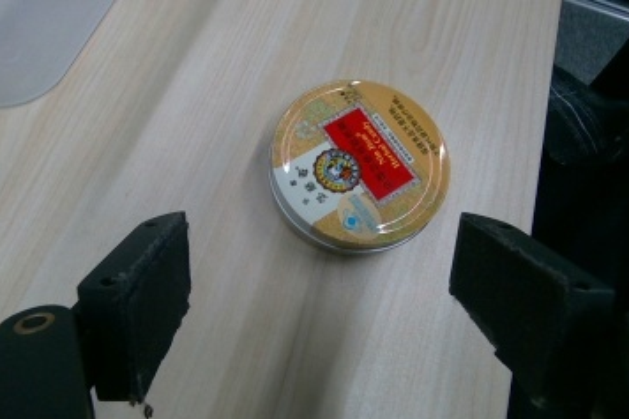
To fit around the round tin, the fingers should spread 6.9 cm.
The distance between the lens and the round tin is 14.7 cm.
